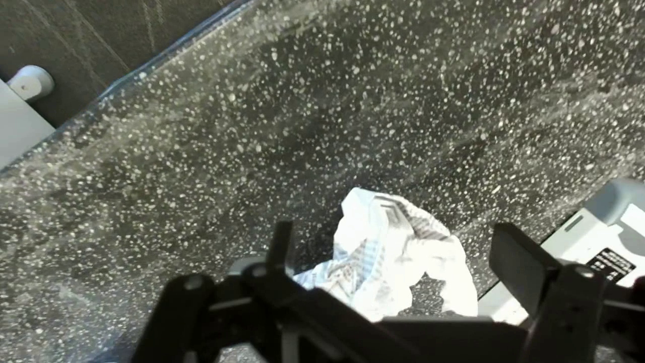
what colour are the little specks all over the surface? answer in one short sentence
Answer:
the specks are whitish.
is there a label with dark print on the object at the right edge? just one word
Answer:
yes
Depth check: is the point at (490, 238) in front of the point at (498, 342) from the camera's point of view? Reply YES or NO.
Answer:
NO
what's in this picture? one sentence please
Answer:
a black gripper is over a dark speckled surface with a crumpled white cloth or paper on it, and there's a grey and white object with a label off to the right.
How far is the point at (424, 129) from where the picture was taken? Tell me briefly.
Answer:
Roughly 8.3 inches from the viewpoint.
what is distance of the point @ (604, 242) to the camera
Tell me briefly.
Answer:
I'd estimate 9.3 inches.
